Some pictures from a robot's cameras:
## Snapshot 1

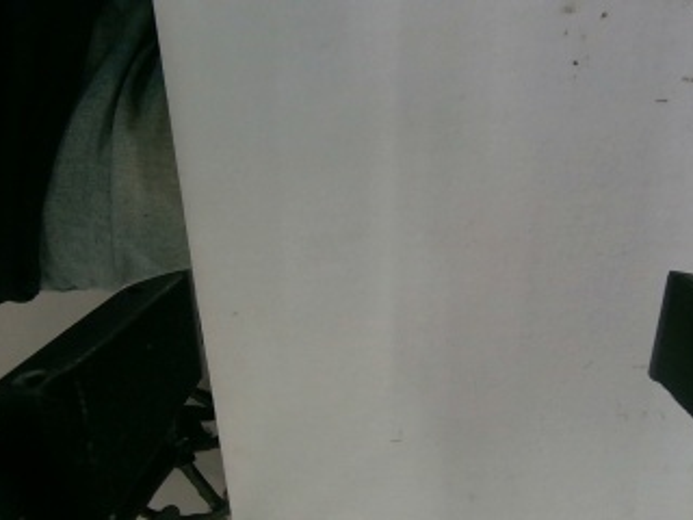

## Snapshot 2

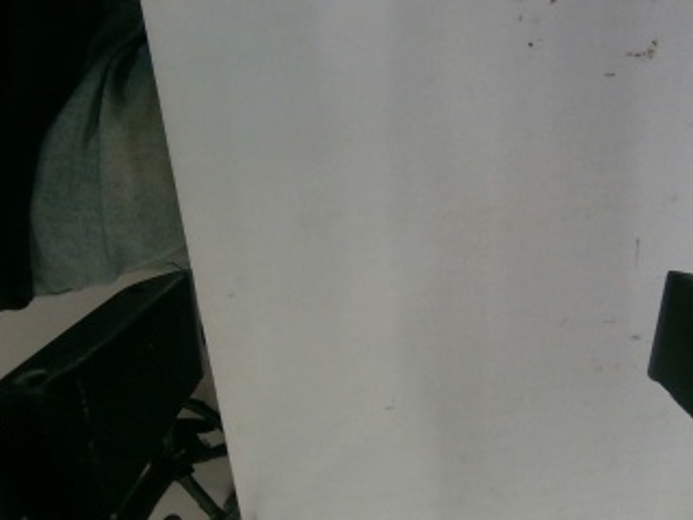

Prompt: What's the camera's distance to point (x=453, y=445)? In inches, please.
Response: ~10.6 inches

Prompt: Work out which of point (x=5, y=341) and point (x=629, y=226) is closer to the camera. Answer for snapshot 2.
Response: Point (x=629, y=226)

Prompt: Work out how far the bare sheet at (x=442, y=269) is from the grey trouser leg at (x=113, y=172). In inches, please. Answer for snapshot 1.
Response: ~9.1 inches

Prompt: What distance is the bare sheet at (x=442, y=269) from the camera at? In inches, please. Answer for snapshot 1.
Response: ~8.9 inches

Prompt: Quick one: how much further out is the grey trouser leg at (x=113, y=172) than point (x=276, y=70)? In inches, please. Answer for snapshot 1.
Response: ~4.1 inches

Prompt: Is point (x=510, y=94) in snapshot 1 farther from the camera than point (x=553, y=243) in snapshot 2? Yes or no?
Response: No

